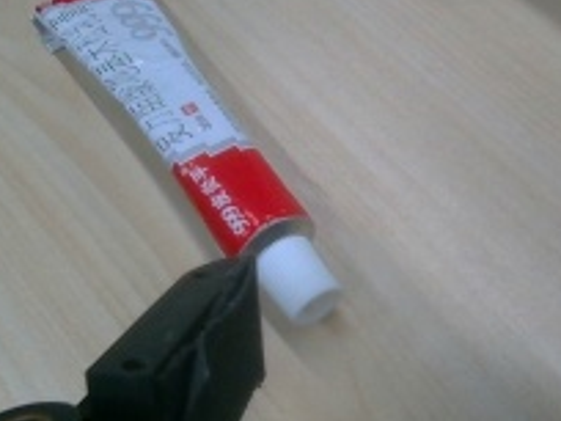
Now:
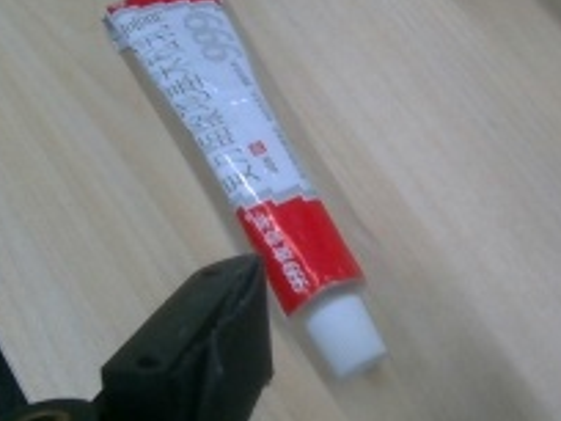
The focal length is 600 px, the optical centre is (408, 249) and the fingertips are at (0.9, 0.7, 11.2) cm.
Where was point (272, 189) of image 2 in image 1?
[206, 143]
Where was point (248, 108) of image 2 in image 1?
[179, 75]
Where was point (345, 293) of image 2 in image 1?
[289, 232]
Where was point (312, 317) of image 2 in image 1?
[255, 259]
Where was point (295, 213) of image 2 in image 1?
[231, 162]
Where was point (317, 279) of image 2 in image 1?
[257, 219]
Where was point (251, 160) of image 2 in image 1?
[183, 120]
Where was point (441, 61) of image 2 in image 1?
[375, 24]
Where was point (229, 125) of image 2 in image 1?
[160, 92]
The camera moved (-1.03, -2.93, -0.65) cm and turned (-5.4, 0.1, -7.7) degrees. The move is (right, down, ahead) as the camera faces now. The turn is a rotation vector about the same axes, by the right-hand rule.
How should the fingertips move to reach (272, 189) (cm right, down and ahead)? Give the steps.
Same point in image 1: (206, 143)
Lens distortion: small
Corrected for the turn = (206, 143) rotated by (5.4, -0.1, 7.7) degrees = (220, 56)
Disparity in y = 56 − 189 = -133 px
Pixels from centre = 56 − 249 = -193 px
Depth = (focal length × move down − pixels from centre × move ahead) / disparity = (600 × (-2.93) − (-193) × (-0.65)) / (-133) = (-1758 − 125.45) / (-133) = -1883.45 / (-133) = 14.2 cm
Right of the camera = (x − centre x) × depth / focal length = (272 − 408) × 14.2 / 600 = -3.2 cm
Down from the camera = (y − centre y) × depth / focal length = (189 − 249) × 14.2 / 600 = -1.4 cm
Offset = (right, down, depth) − fingertips = (-3.2, -1.4, 14.2) − (0.9, 0.7, 11.2) = (-4.1, -2.1, 3.0) cm
Between the fingers? no
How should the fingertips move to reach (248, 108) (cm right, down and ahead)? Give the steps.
Same point in image 1: (179, 75)
Lens distortion: small
Corrected for the turn = (179, 75) rotated by (5.4, -0.1, 7.7) degrees = (200, -19)
Disparity in y = -19 − 108 = -127 px
Pixels from centre = -19 − 249 = -268 px
Depth = (focal length × move down − pixels from centre × move ahead) / disparity = (600 × (-2.93) − (-268) × (-0.65)) / (-127) = (-1758 − 174.2) / (-127) = -1932.2 / (-127) = 15.2 cm
Right of the camera = (x − centre x) × depth / focal length = (248 − 408) × 15.2 / 600 = -4.1 cm
Down from the camera = (y − centre y) × depth / focal length = (108 − 249) × 15.2 / 600 = -3.6 cm
Offset = (right, down, depth) − fingertips = (-4.1, -3.6, 15.2) − (0.9, 0.7, 11.2) = (-5.0, -4.3, 4.0) cm
Between the fingers? no
